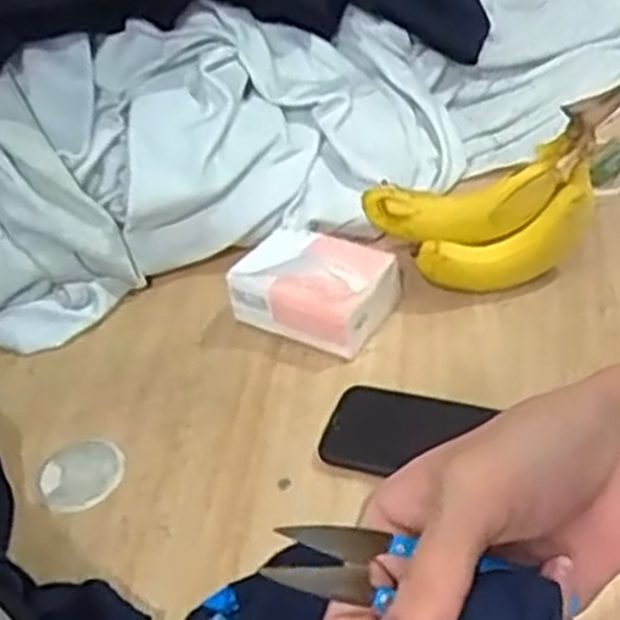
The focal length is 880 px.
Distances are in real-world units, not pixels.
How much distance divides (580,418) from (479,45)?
775 millimetres

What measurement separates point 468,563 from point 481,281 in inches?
19.60

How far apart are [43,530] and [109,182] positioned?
1.098 feet

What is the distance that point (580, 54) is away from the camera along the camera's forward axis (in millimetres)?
1024

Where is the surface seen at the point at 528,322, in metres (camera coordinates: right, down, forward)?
(0.186, 0.010, 0.737)

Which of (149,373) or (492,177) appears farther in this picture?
(492,177)

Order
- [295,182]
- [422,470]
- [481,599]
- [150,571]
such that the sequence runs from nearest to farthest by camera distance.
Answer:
[481,599], [422,470], [150,571], [295,182]

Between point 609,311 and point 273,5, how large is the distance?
0.433m

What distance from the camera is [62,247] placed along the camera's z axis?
0.802 m

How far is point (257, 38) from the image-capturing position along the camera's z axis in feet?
2.873

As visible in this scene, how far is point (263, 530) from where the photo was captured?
611 millimetres

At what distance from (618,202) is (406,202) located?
0.749ft

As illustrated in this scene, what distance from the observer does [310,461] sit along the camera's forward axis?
0.653 meters

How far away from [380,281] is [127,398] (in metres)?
0.235

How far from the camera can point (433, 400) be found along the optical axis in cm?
67.6

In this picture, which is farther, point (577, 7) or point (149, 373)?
point (577, 7)

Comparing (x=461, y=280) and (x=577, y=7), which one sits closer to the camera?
(x=461, y=280)

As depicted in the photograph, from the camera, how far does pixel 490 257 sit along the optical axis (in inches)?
29.30

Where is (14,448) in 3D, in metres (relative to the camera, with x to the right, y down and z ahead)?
(-0.233, 0.110, 0.707)

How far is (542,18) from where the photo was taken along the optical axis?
1.049 m

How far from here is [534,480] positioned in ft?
0.942

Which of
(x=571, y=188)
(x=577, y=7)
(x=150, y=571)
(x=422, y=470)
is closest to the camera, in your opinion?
(x=422, y=470)

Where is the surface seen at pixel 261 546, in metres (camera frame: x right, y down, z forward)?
(-0.034, 0.163, 0.600)
